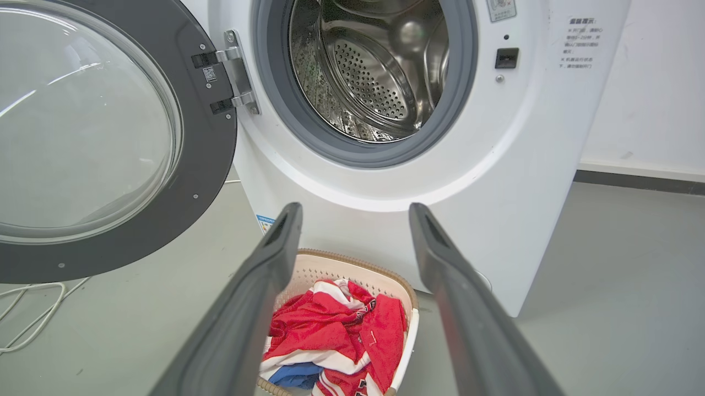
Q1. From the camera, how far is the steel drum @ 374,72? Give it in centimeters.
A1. 75.5 cm.

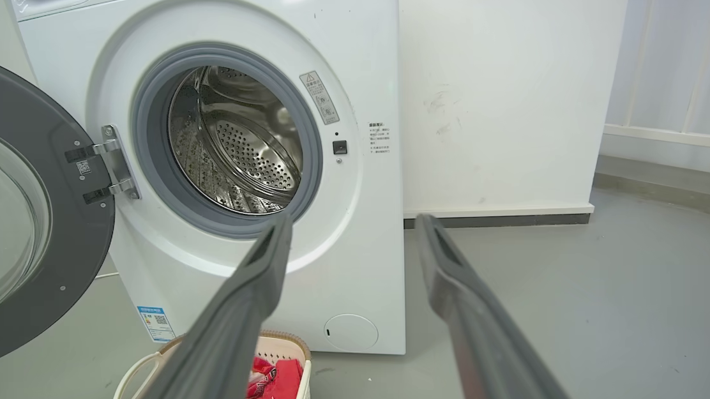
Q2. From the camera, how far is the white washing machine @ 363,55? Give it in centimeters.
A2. 43.4 cm.

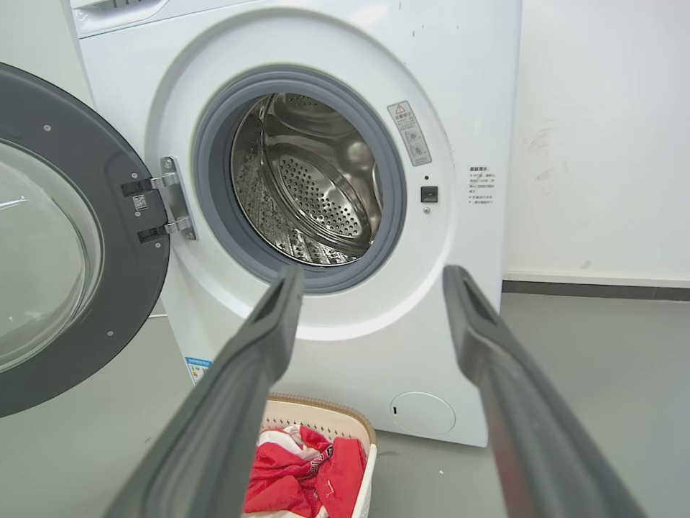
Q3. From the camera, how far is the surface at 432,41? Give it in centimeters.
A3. 37.4 cm.

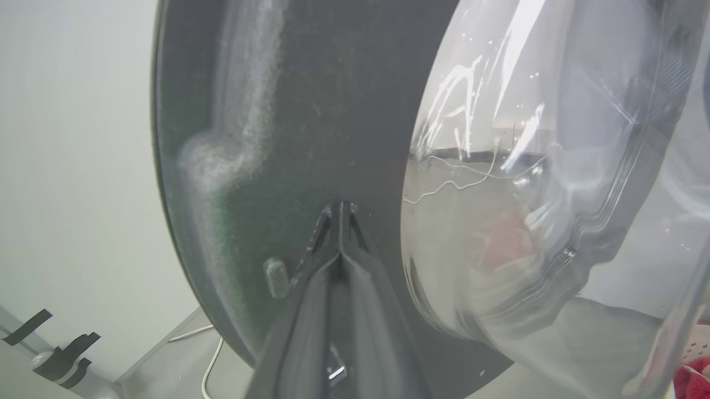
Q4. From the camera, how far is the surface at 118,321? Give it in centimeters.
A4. 49.8 cm.

